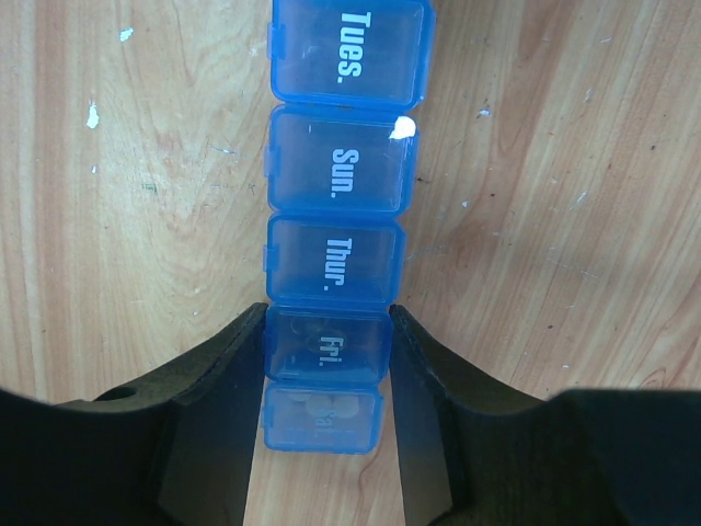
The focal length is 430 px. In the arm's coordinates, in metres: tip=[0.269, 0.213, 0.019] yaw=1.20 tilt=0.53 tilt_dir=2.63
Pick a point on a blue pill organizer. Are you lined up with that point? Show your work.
Blue pill organizer: at (305, 419)
Where the gripper would land: (328, 316)
Gap right in the picture ≈ -0.009 m
Gap up in the picture ≈ -0.027 m
Picture right, in the arm's axes = (cos(yaw), sin(yaw)) = (cos(1.20), sin(1.20)) = (0.362, 0.932)
Picture up, in the arm's axes = (-sin(yaw), cos(yaw)) = (-0.932, 0.362)
Move = gap right × picture right + gap up × picture up = -0.009 × (0.362, 0.932) + (-0.027) × (-0.932, 0.362) = (0.022, -0.018) m
Goal = tip + move = (0.269, 0.213) + (0.022, -0.018) = (0.291, 0.195) m
Length of the move = √(0.022² + (-0.018)²) = 0.028 m
Lined up (within 0.02 m)? 0.028 ≥ 0.02, so no
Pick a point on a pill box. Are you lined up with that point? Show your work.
Pill box: at (358, 54)
Where the gripper would land: (328, 316)
Gap right in the picture ≈ 0.007 m
Gap up in the picture ≈ 0.082 m
Picture right, in the arm's axes = (cos(yaw), sin(yaw)) = (cos(1.20), sin(1.20)) = (0.362, 0.932)
Picture up, in the arm's axes = (-sin(yaw), cos(yaw)) = (-0.932, 0.362)
Move = gap right × picture right + gap up × picture up = 0.007 × (0.362, 0.932) + 0.082 × (-0.932, 0.362) = (-0.074, 0.036) m
Goal = tip + move = (0.269, 0.213) + (-0.074, 0.036) = (0.195, 0.249) m
Length of the move = √((-0.074)² + 0.036²) = 0.082 m
Lined up (within 0.02 m)? 0.082 ≥ 0.02, so no
